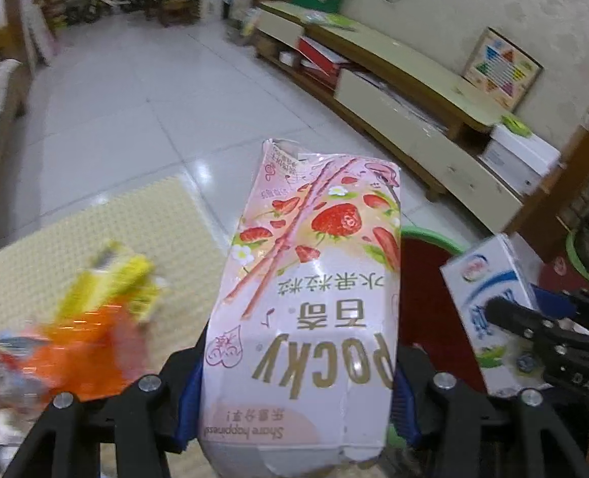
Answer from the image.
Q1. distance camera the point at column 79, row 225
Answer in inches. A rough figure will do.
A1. 13 in

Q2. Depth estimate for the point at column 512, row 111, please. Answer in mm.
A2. 1023 mm

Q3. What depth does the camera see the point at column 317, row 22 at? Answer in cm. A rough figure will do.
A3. 126 cm

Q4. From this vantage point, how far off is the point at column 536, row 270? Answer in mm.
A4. 1037 mm

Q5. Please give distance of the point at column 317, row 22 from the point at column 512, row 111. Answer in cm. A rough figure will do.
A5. 100 cm

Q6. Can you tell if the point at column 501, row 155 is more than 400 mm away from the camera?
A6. Yes

